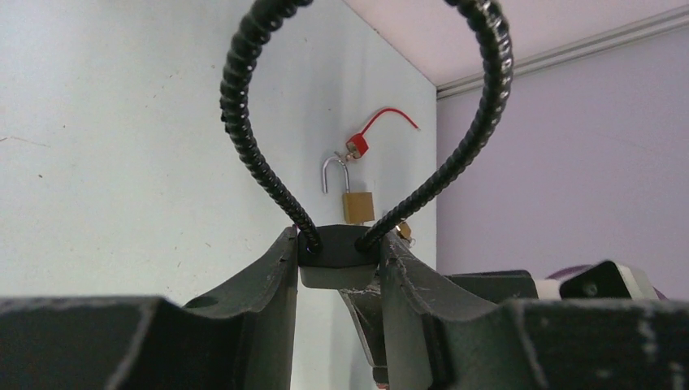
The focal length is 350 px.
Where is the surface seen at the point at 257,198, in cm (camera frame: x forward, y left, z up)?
(44.7, 11.4, -0.4)

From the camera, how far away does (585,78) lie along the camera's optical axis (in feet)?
2.369

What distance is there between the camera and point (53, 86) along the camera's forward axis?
11.76 inches

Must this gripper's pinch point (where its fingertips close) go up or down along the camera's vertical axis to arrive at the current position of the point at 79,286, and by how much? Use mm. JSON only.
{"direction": "down", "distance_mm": 60}

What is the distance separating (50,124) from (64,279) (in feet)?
0.434

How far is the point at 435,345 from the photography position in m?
0.060

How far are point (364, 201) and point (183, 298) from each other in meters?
0.316

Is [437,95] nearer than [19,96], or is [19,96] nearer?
[19,96]

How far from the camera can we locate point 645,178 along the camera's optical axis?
62.3cm

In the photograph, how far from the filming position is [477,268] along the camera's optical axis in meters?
0.780

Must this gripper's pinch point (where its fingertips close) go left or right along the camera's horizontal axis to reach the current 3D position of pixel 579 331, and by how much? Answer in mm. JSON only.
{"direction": "right", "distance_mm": 23}

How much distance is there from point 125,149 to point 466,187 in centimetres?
71.1

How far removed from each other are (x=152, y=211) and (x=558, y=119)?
774 millimetres

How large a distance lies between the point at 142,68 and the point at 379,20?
479 millimetres

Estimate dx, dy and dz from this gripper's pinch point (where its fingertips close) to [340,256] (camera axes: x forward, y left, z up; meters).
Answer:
(-0.012, 0.001, -0.005)

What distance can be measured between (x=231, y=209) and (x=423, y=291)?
36.8 centimetres

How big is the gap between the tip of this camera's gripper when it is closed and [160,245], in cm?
27.8

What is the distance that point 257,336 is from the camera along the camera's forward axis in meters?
0.067

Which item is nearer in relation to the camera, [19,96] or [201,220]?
[19,96]

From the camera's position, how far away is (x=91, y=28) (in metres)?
0.324

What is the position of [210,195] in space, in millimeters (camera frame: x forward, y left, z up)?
(399, 156, 0)

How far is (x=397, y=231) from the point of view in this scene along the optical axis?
68.5cm

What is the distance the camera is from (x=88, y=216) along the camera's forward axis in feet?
1.014

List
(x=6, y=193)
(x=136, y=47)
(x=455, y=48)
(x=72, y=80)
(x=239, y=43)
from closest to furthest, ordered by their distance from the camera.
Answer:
(x=239, y=43), (x=6, y=193), (x=72, y=80), (x=136, y=47), (x=455, y=48)

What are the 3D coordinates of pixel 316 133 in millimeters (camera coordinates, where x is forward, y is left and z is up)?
(540, 47, 95)

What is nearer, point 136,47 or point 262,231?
point 136,47

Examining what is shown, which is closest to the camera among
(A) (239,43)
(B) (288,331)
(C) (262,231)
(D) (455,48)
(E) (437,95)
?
(A) (239,43)
